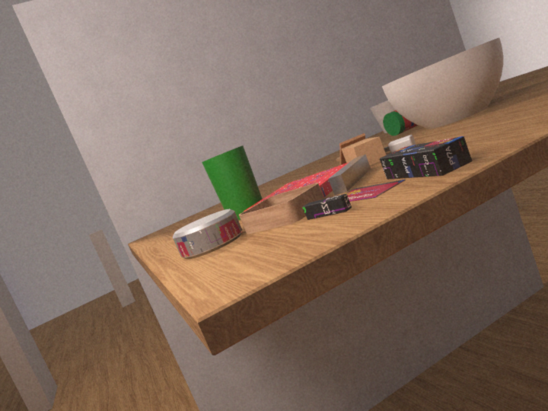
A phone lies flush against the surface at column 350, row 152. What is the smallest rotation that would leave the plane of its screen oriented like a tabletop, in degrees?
89

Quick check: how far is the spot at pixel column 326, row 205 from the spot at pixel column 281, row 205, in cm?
6.2

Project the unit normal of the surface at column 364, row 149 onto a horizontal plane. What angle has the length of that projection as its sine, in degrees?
90

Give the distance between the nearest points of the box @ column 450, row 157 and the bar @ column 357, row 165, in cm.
5.4

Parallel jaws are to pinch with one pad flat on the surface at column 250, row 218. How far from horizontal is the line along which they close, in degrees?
0

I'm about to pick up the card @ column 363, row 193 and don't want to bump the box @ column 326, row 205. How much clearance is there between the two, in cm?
2.4

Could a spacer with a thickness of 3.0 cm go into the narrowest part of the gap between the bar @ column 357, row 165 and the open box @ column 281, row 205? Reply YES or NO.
NO

